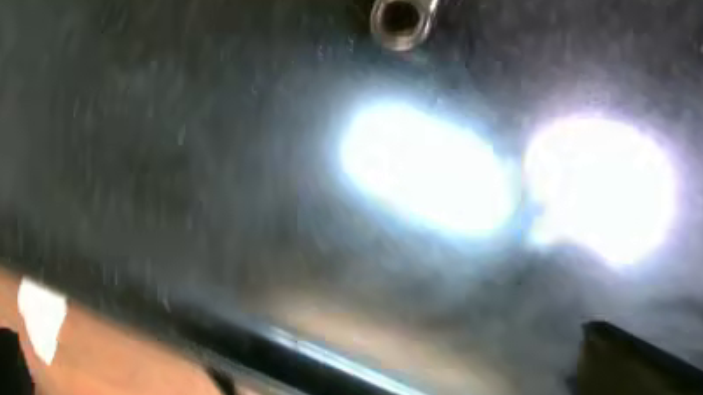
### In this picture, how far from the camera is the spot at pixel (336, 102) (centimeters)? Number only.
20.7

### I want to know how far the spot at pixel (607, 191) is from the camera. Report lengths in centimeters. Number only.
20.6

### Tell me the distance between the camera and the spot at pixel (644, 177). Report lengths in centimeters. Number only.
20.3

